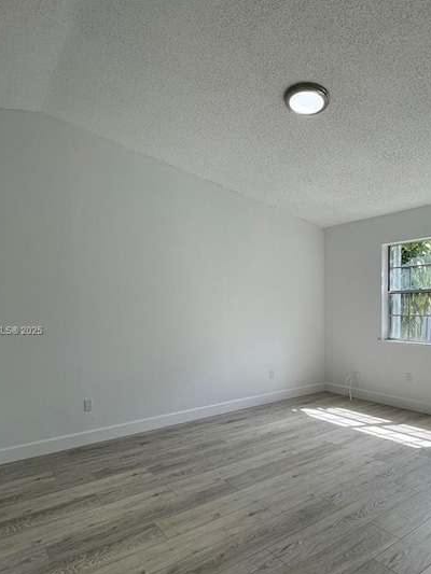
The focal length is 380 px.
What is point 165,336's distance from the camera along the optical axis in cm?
394

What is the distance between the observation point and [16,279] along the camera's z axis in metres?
3.29

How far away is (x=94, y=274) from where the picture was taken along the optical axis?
3623 millimetres

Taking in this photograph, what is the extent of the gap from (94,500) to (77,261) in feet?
6.67

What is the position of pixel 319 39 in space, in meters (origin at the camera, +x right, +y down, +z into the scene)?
(0.61, -1.40, 2.30)

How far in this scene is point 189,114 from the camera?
320 centimetres

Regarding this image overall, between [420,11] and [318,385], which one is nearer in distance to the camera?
[420,11]

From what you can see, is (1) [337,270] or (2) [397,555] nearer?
(2) [397,555]

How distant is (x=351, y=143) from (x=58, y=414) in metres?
3.43

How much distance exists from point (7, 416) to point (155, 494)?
152 cm

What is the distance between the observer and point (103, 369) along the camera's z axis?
359 cm

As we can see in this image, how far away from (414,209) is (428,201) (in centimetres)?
21

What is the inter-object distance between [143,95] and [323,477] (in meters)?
3.13

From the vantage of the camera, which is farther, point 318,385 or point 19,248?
point 318,385

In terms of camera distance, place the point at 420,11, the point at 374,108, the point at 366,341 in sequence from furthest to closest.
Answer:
the point at 366,341 → the point at 374,108 → the point at 420,11

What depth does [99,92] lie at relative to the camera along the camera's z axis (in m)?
3.09

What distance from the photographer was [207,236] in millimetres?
4288

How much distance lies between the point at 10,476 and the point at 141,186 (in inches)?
109

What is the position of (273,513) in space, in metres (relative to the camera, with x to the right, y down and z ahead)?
(0.36, 1.40, 2.13)

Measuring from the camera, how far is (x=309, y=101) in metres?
2.75

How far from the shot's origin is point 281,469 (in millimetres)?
2729

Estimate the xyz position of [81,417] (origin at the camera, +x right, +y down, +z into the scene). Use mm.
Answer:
(-1222, 1224, 3458)

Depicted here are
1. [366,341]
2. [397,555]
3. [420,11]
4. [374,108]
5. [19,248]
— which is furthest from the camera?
[366,341]
